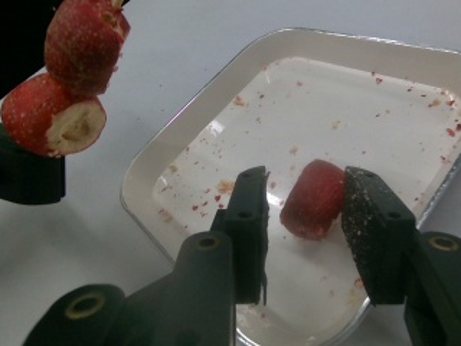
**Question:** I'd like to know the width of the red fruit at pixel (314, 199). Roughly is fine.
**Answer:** 16mm

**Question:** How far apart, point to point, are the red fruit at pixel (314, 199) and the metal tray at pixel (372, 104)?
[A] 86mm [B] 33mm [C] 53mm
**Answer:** A

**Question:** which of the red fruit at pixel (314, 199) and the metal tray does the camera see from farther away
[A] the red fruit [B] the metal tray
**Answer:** B

